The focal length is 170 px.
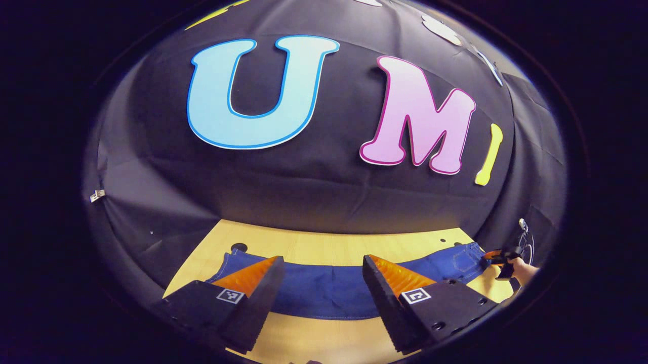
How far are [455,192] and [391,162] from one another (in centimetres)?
33.4

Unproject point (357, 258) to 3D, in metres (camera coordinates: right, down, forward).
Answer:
(0.105, 0.257, 0.447)

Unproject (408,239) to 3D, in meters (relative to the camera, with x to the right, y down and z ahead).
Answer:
(0.335, 0.245, 0.545)

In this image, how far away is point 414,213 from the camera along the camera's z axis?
0.492m

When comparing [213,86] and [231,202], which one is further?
[231,202]

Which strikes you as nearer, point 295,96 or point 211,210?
point 295,96

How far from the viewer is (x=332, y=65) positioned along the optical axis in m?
0.245

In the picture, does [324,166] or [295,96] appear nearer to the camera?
[295,96]

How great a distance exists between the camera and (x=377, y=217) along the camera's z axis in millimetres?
493

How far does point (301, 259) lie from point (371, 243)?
0.252m

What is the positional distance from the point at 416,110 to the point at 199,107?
0.501 metres

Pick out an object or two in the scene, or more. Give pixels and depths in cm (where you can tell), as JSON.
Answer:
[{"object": "wooden table", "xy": [329, 245], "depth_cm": 49.6}, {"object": "waist", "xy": [468, 258]}]

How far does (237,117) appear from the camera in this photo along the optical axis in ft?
0.902

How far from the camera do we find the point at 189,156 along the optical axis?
0.317 m

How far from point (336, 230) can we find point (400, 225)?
0.236 meters

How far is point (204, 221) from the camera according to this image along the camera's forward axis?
495mm

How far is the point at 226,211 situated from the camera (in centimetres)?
48.2

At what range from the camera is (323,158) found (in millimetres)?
360
